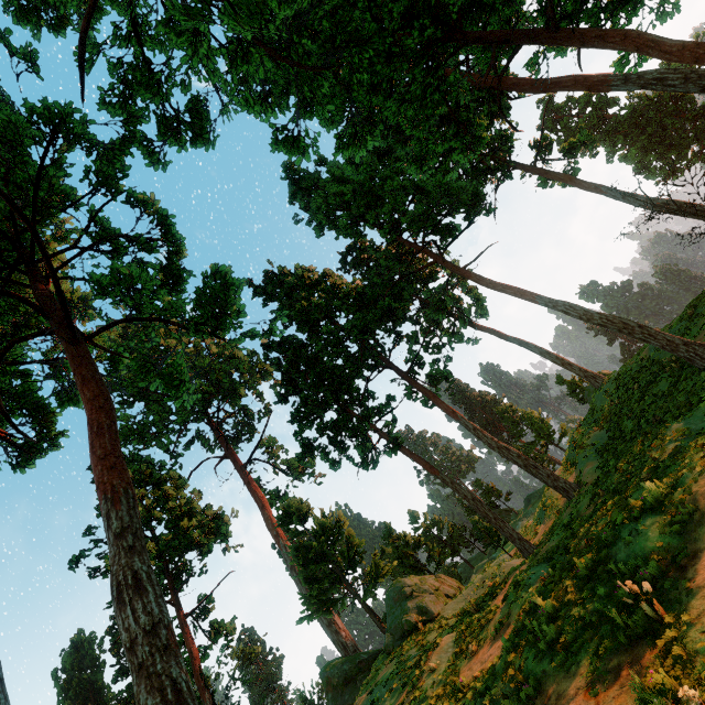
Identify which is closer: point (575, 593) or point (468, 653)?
point (575, 593)

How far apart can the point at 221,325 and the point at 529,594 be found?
13003mm

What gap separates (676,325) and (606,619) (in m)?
20.3

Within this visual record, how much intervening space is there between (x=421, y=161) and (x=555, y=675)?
15649 millimetres

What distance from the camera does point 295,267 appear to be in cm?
3159

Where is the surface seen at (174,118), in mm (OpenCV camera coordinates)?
(-6648, -8747, 13172)

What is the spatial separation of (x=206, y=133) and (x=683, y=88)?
71.9 feet

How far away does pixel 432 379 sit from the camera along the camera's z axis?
28.9 metres

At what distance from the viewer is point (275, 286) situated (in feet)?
103

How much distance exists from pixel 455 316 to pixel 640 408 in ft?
55.4

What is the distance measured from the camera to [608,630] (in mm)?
7215

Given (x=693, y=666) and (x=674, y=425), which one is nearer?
(x=693, y=666)

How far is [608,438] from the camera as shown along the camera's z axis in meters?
20.5

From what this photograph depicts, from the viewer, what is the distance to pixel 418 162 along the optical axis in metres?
13.6

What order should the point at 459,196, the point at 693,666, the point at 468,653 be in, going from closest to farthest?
the point at 693,666
the point at 468,653
the point at 459,196

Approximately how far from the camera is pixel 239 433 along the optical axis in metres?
55.6

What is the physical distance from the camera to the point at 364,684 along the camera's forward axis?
1900 centimetres

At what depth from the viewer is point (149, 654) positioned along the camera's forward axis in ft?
16.8

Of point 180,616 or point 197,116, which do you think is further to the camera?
point 180,616

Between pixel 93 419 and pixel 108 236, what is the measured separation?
8428 millimetres

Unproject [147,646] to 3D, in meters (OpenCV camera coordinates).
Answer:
(-3.03, 4.33, 5.20)

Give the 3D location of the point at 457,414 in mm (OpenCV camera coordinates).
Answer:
(7149, 4229, 23953)

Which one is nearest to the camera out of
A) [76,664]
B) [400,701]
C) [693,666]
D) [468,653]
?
[693,666]
